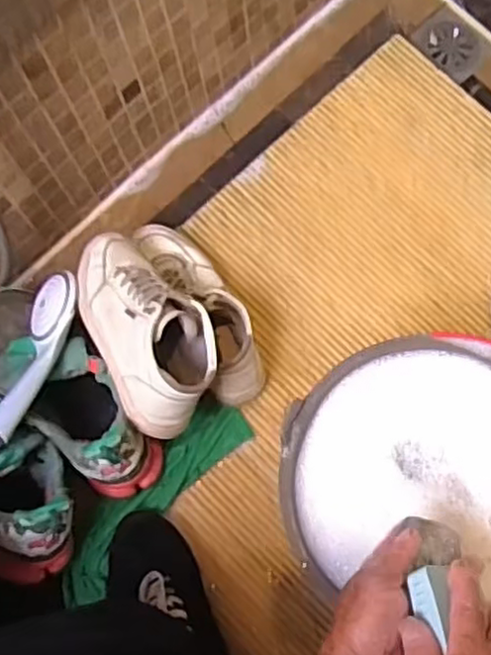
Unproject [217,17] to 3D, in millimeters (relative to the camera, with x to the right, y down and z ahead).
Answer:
(-24, -358, 899)

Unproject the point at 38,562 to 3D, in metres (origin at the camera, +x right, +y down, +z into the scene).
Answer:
(-0.214, 0.248, 0.706)

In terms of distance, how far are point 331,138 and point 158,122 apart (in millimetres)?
222

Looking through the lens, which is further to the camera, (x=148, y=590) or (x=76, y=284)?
(x=76, y=284)

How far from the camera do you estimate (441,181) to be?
2.987ft

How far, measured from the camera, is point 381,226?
35.38 inches

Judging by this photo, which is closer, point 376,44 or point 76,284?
point 76,284

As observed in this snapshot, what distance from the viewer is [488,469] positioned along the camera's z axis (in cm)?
60.8

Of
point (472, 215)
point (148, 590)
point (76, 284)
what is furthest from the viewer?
point (472, 215)

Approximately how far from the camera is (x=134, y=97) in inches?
34.86

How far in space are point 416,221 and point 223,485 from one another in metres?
0.421

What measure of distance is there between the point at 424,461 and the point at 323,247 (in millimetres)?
363

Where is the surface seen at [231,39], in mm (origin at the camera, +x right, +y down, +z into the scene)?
(-9, -352, 945)

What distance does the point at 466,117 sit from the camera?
93.7 cm

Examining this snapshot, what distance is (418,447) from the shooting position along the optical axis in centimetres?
62.3

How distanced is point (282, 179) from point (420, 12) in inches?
13.26

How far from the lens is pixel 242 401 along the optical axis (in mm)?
805

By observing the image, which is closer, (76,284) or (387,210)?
(76,284)

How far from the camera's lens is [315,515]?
0.601m

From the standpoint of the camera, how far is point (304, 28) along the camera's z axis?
1.029 m

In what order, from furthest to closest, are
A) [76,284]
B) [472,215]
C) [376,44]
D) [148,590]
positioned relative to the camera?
[376,44] → [472,215] → [76,284] → [148,590]

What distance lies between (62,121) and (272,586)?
56.8 centimetres

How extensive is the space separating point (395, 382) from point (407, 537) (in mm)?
171
